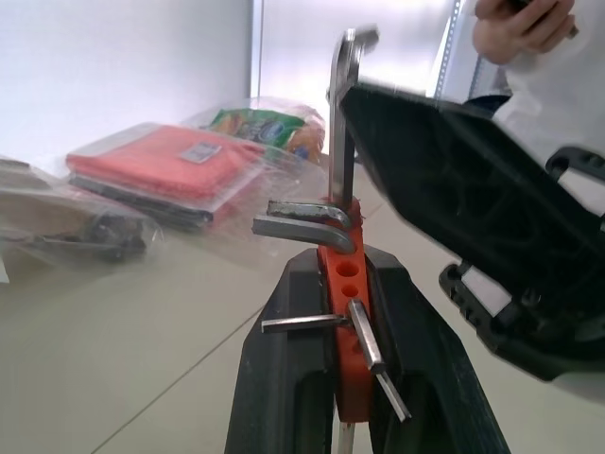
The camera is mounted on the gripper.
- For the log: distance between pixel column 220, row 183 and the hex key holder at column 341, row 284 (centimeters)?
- 43.4 cm
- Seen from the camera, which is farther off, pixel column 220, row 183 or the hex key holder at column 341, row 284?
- Pixel column 220, row 183
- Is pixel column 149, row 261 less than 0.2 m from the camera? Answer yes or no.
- No
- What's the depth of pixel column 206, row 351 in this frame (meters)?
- 0.305 m
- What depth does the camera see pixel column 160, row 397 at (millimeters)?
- 265 mm
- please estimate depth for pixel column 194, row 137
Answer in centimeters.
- 56.8 cm
